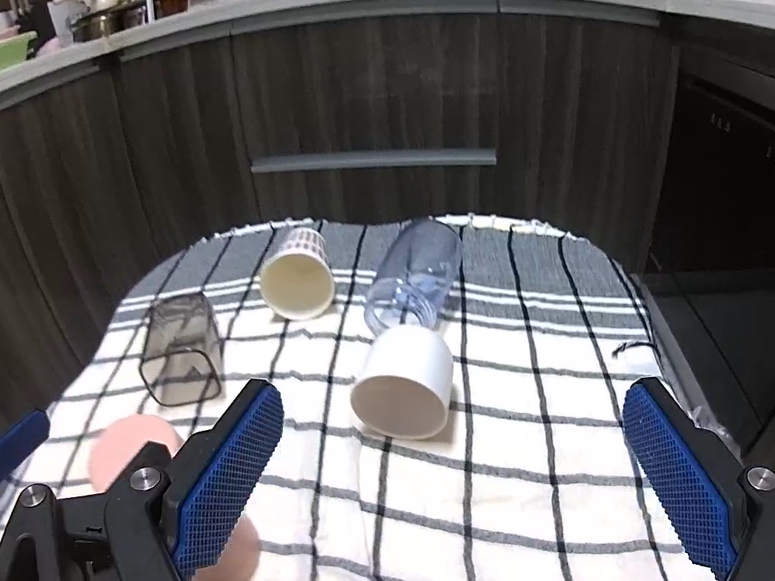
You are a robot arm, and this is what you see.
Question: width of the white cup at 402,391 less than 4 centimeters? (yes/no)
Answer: No.

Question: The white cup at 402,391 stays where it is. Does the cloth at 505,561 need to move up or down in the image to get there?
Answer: up

